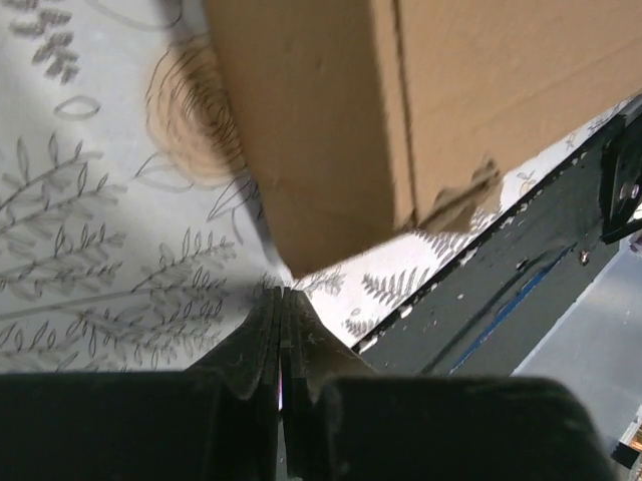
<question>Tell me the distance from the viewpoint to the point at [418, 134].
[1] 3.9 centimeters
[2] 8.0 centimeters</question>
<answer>2</answer>
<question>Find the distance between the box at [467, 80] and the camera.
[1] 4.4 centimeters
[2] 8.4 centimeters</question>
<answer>2</answer>
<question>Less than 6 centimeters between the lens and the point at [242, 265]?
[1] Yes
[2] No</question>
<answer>2</answer>
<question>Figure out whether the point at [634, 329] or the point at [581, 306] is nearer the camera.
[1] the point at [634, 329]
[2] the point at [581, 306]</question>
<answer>2</answer>
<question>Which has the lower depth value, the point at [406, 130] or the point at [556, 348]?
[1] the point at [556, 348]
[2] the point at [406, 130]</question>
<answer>2</answer>
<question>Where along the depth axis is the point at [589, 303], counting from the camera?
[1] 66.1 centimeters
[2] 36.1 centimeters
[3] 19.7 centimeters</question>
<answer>2</answer>
